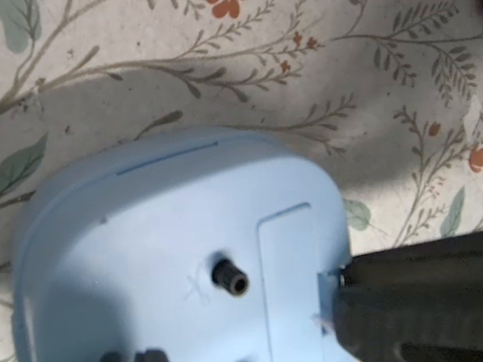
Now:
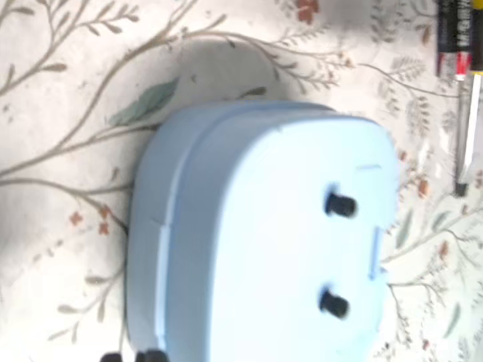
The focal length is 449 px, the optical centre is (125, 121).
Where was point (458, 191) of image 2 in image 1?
out of view
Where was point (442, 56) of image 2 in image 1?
out of view
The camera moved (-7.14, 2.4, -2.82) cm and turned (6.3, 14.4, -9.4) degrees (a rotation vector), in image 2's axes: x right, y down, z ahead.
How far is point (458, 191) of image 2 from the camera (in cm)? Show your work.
Same point in image 1: out of view, so can't triangulate
Depth ~ 27.2 cm
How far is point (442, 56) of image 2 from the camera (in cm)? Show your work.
Same point in image 1: out of view, so can't triangulate
Depth ~ 24.0 cm
